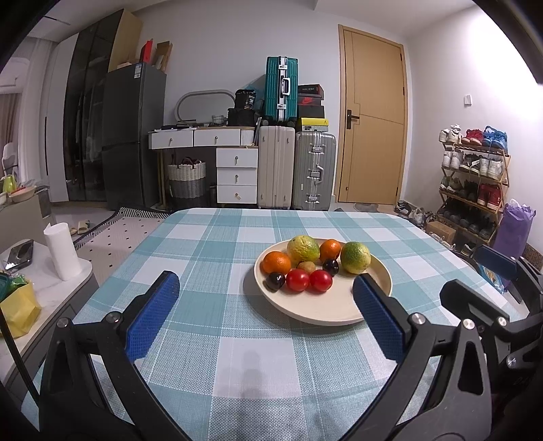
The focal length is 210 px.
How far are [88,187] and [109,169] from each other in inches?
23.75

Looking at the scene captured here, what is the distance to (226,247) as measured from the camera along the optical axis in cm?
42.2

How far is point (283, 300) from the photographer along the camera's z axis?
27.6 cm

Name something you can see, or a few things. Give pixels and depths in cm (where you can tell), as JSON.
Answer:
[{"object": "paper roll", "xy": [63, 251]}, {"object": "yellow bag", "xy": [17, 310]}, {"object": "table", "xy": [210, 237], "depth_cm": 45.9}, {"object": "cream plate", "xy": [339, 310], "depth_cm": 25.3}]

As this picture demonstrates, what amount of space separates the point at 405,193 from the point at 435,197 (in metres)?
0.643

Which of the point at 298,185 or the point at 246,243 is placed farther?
the point at 298,185

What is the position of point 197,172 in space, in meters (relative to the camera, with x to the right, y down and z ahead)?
(-0.667, -0.393, 1.899)

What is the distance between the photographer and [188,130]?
170.7 cm

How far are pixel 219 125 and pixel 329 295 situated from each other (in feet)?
6.664

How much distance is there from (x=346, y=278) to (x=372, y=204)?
2621 millimetres

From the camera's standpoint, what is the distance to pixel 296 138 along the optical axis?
183.0cm

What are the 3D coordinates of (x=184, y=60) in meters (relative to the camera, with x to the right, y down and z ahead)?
(-0.963, -1.786, 1.822)

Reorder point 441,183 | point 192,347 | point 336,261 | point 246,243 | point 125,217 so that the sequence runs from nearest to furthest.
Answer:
point 192,347 < point 336,261 < point 246,243 < point 441,183 < point 125,217

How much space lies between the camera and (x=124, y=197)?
1.833 meters

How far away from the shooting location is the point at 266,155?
1865 millimetres

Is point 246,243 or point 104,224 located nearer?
point 246,243

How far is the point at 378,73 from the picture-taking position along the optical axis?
2.031 meters

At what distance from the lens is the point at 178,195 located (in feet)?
6.288
